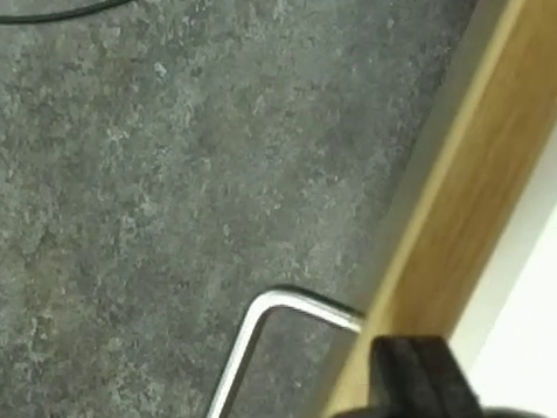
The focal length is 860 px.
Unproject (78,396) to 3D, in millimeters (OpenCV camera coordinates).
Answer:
(-277, 259, 1158)

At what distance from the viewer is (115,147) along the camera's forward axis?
1065mm

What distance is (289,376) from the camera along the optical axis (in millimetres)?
1087

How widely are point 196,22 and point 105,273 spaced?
0.340 metres

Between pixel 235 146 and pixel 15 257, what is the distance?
1.121ft

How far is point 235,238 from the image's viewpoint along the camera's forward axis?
41.70 inches

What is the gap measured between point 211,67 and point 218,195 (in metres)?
0.153

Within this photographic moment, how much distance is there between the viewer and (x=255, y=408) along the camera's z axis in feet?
3.634

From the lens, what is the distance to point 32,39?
1.056m

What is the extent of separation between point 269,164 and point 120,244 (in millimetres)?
224

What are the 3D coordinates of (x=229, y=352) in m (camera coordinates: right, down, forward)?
(-0.064, 0.186, 1.096)

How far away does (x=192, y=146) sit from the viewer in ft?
3.431

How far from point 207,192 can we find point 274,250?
0.360 ft

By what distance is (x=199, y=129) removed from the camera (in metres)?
1.038

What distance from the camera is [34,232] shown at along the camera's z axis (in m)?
1.114

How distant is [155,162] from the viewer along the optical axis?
105.9 cm

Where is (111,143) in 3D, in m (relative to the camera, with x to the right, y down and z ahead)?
(-0.208, -0.081, 1.066)

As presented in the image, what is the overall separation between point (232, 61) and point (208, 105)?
60 mm
